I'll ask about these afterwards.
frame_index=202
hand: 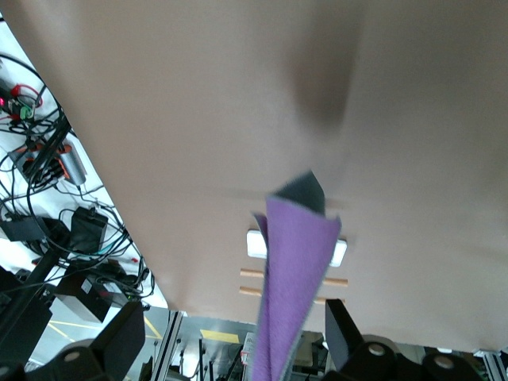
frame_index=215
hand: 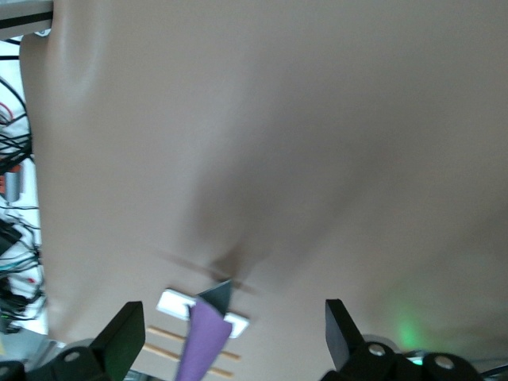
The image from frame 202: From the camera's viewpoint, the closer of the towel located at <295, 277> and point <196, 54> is the towel located at <295, 277>.
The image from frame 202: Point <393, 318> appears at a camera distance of 91.9 cm.
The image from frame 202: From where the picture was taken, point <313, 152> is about 53.8 cm away.
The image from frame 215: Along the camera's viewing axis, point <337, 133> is 46.9 cm out.
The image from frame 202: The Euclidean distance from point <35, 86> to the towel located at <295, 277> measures 57.3 cm.
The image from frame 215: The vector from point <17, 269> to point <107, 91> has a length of 64.5 cm.
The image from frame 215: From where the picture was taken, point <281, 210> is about 57.3 cm away.
